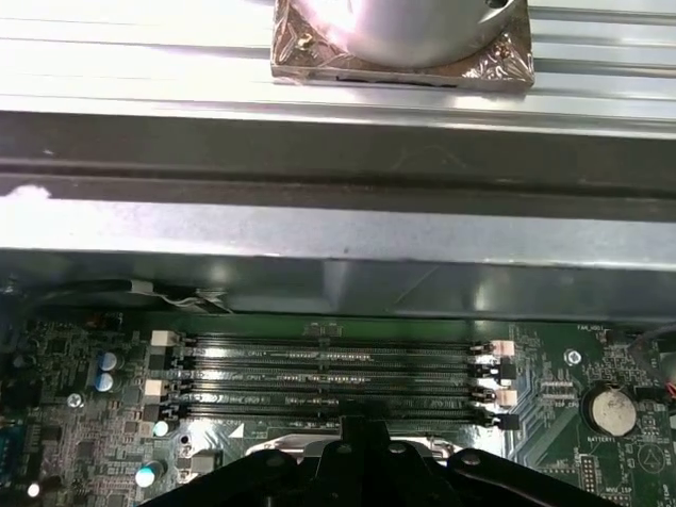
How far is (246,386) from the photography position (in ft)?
0.631

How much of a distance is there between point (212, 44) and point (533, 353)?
0.253 metres

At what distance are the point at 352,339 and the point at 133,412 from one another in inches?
4.14

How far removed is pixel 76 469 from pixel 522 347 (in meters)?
0.211

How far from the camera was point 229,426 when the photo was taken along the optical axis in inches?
7.43

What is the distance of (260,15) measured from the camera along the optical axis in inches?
10.47

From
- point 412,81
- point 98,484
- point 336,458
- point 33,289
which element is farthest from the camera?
point 412,81

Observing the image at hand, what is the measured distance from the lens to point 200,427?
0.188m

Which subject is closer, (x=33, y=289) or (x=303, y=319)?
(x=33, y=289)

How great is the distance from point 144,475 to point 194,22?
25.3 cm

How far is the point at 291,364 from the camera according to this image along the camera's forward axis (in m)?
0.195

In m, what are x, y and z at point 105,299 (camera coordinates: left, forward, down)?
(0.099, 0.178, 0.020)

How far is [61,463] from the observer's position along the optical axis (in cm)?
18.3

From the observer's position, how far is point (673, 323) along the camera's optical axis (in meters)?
0.197

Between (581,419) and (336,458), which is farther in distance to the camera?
(581,419)

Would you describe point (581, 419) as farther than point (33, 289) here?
Yes

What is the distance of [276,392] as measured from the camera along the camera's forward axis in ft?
0.630

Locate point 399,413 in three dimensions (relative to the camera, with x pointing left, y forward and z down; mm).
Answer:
(-28, 191, 73)

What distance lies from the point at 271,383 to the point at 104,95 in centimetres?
19.0

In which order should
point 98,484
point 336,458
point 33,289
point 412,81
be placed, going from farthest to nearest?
point 412,81, point 98,484, point 33,289, point 336,458

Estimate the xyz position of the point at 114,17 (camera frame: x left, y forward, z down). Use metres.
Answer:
(0.138, 0.259, -0.146)

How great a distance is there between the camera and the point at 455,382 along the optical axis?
7.63 inches
